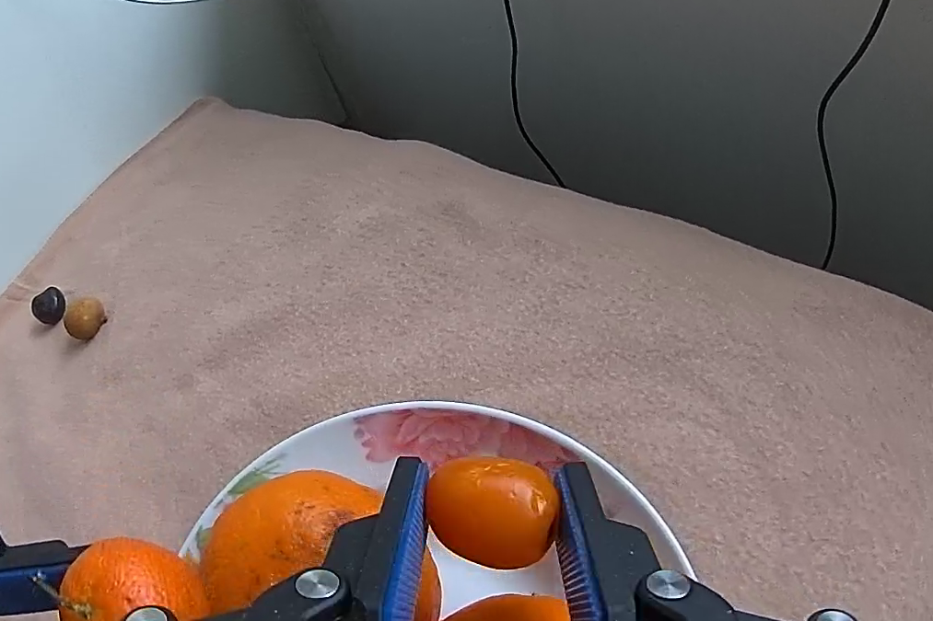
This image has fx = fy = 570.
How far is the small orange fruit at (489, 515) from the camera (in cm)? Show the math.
Actual size ≈ 2.1 cm
Edge pixels: (480, 563), (501, 458)
Size in the image = sqrt((501 - 480)^2 + (563 - 458)^2) = 107 px
Distance from the camera = focal length * actual size / size in the image = 570 * 2.1 / 107 = 11.2 cm
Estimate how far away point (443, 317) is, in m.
0.244
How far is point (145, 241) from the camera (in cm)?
34.5
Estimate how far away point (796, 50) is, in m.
0.253
